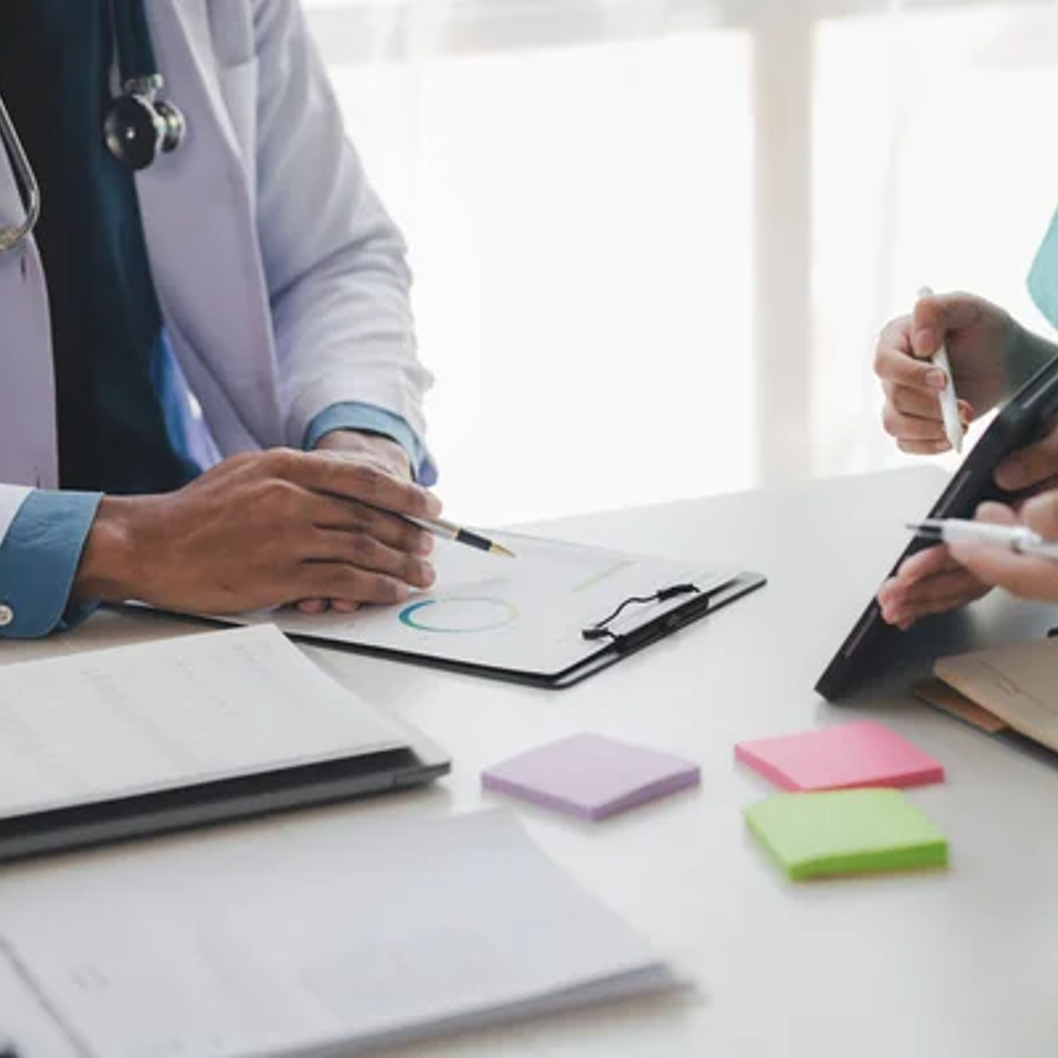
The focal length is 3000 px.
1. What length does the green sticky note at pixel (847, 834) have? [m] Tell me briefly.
My estimate is 0.08 m.
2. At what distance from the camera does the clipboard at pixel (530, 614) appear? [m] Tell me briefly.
About 1.53 m.
